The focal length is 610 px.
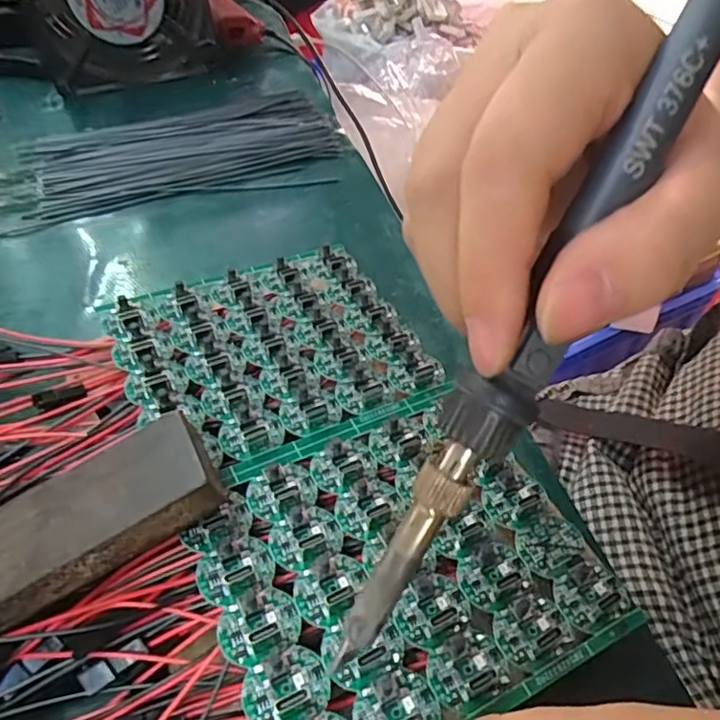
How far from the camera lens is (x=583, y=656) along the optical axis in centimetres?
16.3

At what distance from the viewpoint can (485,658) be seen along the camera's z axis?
16.2 cm

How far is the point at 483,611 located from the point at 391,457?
5.9 centimetres

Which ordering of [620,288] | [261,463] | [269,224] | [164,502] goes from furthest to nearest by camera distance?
1. [269,224]
2. [261,463]
3. [164,502]
4. [620,288]

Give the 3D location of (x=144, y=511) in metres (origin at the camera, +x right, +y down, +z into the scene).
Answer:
(-0.059, 0.042, 0.172)

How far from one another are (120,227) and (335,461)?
218mm

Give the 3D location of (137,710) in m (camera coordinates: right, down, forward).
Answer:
(-0.061, 0.096, 0.168)

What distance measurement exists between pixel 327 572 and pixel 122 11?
1.379ft

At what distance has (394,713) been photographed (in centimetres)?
15.2

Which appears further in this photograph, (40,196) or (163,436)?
(40,196)

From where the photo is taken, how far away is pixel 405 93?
794 mm

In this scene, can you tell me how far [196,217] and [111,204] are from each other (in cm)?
5.1

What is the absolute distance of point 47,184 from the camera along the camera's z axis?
0.38 metres

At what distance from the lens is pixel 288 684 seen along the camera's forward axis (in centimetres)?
15.7

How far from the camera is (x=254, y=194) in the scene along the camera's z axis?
374 mm

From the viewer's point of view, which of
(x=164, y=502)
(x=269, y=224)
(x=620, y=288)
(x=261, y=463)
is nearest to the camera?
(x=620, y=288)

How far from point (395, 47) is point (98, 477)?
109.0cm

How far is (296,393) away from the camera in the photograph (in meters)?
0.23

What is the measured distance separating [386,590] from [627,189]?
4.04 inches

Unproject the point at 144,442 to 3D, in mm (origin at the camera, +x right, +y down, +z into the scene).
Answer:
(-63, 25, 186)

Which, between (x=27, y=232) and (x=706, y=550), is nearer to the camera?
(x=706, y=550)

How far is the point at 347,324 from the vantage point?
0.836 feet

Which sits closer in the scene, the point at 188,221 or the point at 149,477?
the point at 149,477
